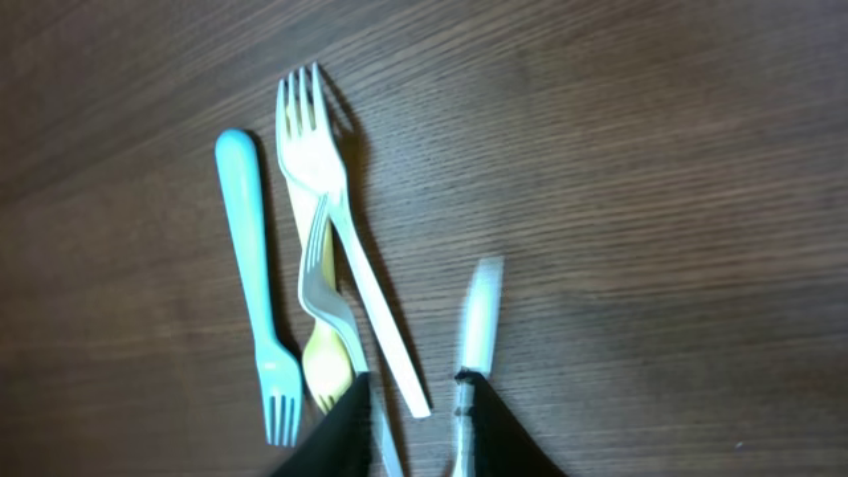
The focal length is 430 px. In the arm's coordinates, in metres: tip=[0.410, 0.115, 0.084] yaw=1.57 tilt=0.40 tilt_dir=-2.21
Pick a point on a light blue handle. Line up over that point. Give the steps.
Light blue handle: pixel (236, 159)
Spot straight below the gripper: (494, 275)
Gap right in the image ≈ -0.119 m
Gap up in the image ≈ 0.046 m
Image right, in the arm's axes = (cos(yaw), sin(yaw)) = (cos(1.57), sin(1.57)) = (0.001, 1.000)
Image up, in the arm's axes = (-sin(yaw), cos(yaw)) = (-1.000, 0.001)
Move = gap right × image right + gap up × image up = -0.119 × (0.001, 1.000) + 0.046 × (-1.000, 0.001) = (-0.046, -0.119) m
New position = tip + move = (0.410, 0.115) + (-0.046, -0.119) = (0.364, -0.004) m
Distance to move = √((-0.046)² + (-0.119)²) = 0.128 m
Lined up before moving (within 0.02 m)? 0.128 ≥ 0.02, so no
